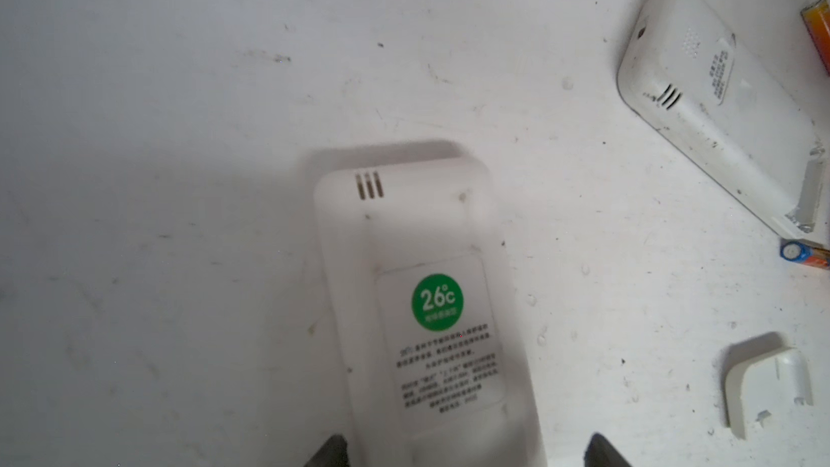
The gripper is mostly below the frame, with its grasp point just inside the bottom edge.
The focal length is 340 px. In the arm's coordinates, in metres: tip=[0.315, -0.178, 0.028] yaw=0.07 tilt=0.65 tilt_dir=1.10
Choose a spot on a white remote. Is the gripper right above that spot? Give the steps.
White remote: at (427, 301)
Where the gripper would land: (457, 447)
Gap right in the image ≈ -0.009 m
Gap up in the image ≈ 0.039 m
Image right, in the arm's axes = (cos(yaw), sin(yaw)) = (cos(0.07), sin(0.07)) = (0.998, 0.070)
Image up, in the arm's axes = (-sin(yaw), cos(yaw)) = (-0.070, 0.998)
Move = gap right · image right + gap up · image up = -0.009 · (0.998, 0.070) + 0.039 · (-0.070, 0.998) = (-0.012, 0.038) m
Goal = tip + move = (0.315, -0.178) + (-0.012, 0.038) = (0.303, -0.140) m
Length of the move = √((-0.012)² + 0.038²) = 0.040 m
Lined up (within 0.02 m)? 0.040 ≥ 0.02, so no
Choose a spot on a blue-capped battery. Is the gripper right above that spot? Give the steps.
Blue-capped battery: at (807, 258)
Where the gripper would land: (457, 447)
Gap right in the image ≈ 0.192 m
Gap up in the image ≈ 0.055 m
Image right, in the arm's axes = (cos(yaw), sin(yaw)) = (cos(0.07), sin(0.07)) = (0.998, 0.070)
Image up, in the arm's axes = (-sin(yaw), cos(yaw)) = (-0.070, 0.998)
Move = gap right · image right + gap up · image up = 0.192 · (0.998, 0.070) + 0.055 · (-0.070, 0.998) = (0.188, 0.068) m
Goal = tip + move = (0.315, -0.178) + (0.188, 0.068) = (0.503, -0.110) m
Length of the move = √(0.188² + 0.068²) = 0.200 m
Lined up (within 0.02 m)? 0.200 ≥ 0.02, so no
